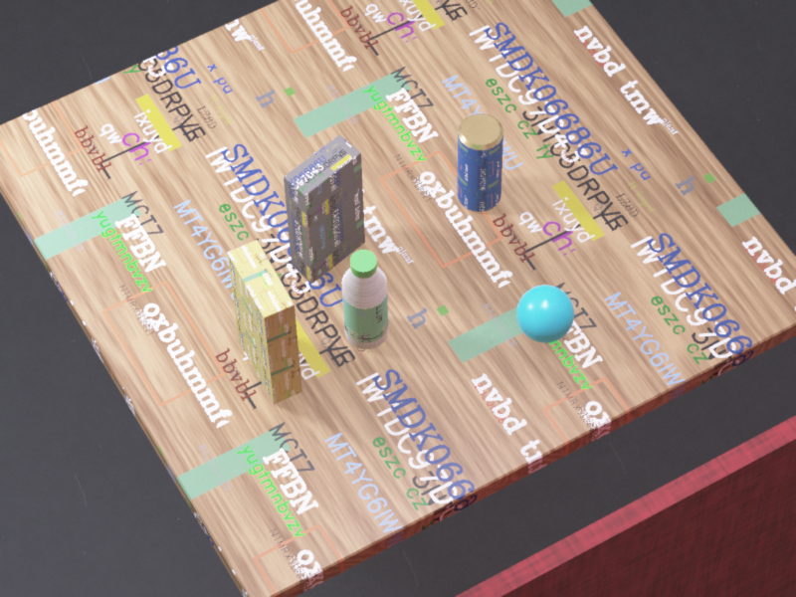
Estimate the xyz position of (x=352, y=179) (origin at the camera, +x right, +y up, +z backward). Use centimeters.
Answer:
(-5.2, 13.6, -279.4)

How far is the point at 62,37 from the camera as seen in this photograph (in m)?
4.006

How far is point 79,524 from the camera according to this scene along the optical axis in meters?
3.517

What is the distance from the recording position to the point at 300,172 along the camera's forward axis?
275.4 centimetres

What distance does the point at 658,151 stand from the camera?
9.797 ft

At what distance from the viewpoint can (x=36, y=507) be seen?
3.533 meters

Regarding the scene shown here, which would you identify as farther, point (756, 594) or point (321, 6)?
point (321, 6)

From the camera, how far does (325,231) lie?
9.275ft

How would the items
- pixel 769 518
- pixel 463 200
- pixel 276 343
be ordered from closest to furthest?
pixel 769 518, pixel 276 343, pixel 463 200

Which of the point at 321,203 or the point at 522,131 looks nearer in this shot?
the point at 321,203

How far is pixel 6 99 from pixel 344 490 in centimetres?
143.3

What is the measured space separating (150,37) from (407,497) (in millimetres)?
1488

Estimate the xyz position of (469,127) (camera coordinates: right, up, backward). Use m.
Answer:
(0.083, 0.198, -2.843)

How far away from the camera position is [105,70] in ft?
13.017

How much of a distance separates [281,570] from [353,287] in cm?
32.7

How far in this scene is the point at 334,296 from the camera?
287.9cm

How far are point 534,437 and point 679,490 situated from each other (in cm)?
59.6

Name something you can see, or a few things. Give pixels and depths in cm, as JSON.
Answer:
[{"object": "ball", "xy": [545, 313], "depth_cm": 278.8}, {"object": "bottle", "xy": [365, 301], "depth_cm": 275.3}]
